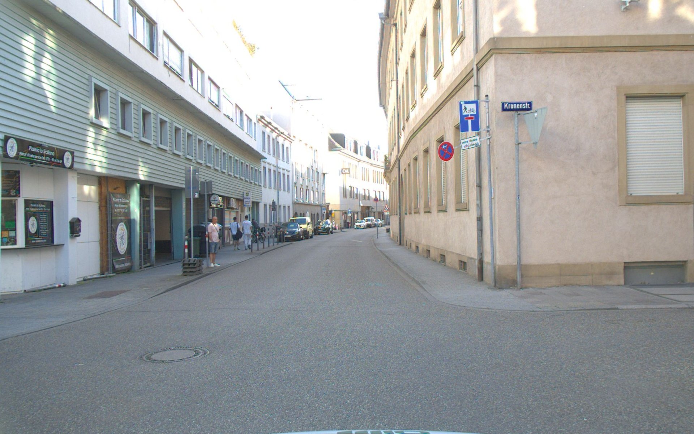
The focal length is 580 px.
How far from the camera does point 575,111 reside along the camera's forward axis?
12.3 m

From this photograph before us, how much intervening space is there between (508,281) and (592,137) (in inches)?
135

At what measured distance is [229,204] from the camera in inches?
1426

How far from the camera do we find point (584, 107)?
40.4ft

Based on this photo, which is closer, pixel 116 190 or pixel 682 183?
pixel 682 183

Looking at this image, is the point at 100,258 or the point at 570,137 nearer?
the point at 570,137

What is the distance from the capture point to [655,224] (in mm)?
12344

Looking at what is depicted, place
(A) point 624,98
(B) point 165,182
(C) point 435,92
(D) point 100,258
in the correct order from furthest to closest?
(B) point 165,182 → (C) point 435,92 → (D) point 100,258 → (A) point 624,98

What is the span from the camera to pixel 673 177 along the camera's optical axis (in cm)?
1253

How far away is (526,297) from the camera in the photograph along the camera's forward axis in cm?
1094

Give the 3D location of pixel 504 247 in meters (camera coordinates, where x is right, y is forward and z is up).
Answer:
(3.18, 12.22, -0.69)

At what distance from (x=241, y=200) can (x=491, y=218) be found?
29.3 meters

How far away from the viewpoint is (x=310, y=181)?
7427 centimetres

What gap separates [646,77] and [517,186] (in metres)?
3.53

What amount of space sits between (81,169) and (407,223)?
17.3 metres

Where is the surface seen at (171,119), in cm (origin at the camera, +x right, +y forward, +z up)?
(-735, 2367, 362)

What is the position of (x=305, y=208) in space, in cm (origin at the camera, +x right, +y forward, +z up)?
(-565, 7018, 55)

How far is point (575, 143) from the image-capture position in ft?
40.3

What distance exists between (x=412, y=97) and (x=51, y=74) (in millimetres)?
14824

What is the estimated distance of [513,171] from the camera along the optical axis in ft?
40.2

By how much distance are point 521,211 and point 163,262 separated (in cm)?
1785

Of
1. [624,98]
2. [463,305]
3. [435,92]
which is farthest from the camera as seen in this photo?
[435,92]

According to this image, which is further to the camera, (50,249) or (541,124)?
(50,249)
